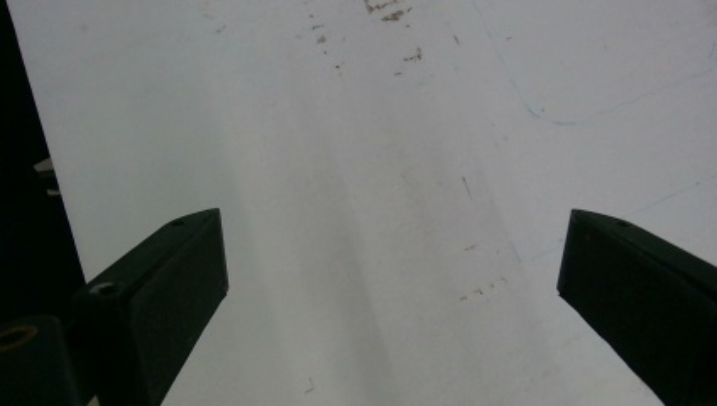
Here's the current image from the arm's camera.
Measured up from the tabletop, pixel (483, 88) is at 0.0 centimetres.
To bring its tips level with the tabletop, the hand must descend 11.8 centimetres.
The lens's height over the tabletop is 22.9 centimetres.
